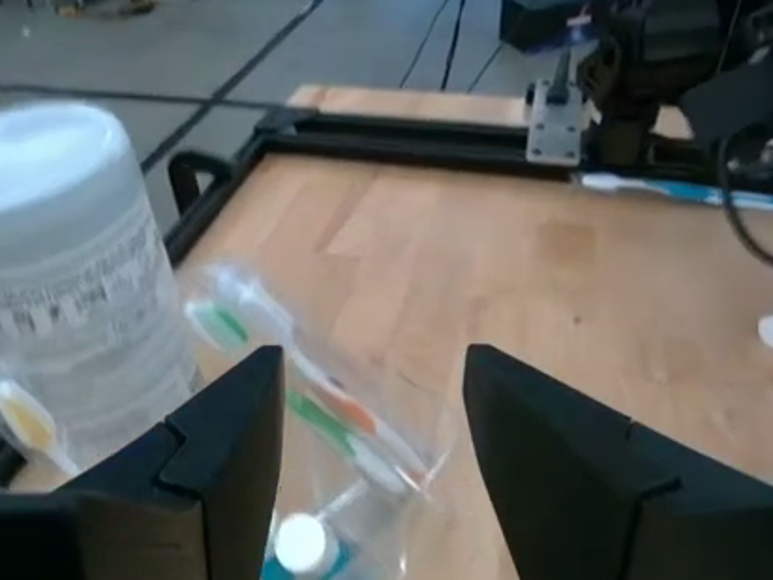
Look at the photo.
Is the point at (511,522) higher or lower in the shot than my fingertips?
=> lower
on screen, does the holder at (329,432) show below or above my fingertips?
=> below
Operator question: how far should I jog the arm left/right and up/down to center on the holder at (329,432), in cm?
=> left by 0.4, then down by 12.7
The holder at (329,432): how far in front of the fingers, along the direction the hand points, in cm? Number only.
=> 15.6
